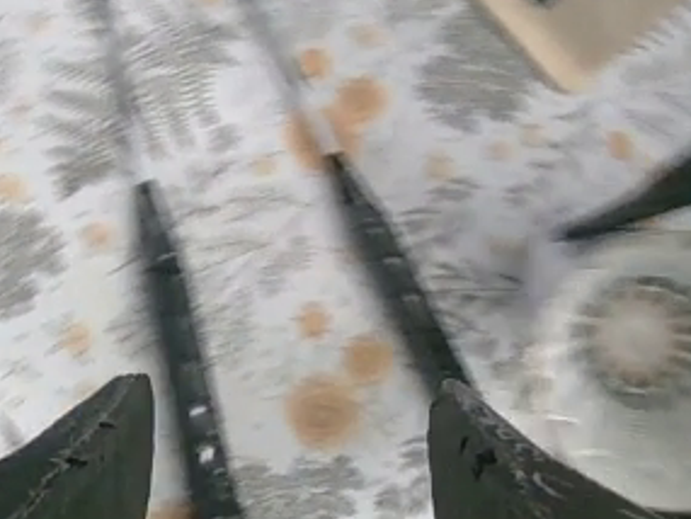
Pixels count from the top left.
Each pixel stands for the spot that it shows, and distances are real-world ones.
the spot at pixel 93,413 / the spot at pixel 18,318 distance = 16.0 inches
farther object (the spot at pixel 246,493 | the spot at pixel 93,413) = The spot at pixel 246,493
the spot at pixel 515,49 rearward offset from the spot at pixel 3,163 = 5.3 inches
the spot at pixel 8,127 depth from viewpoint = 21.2 inches
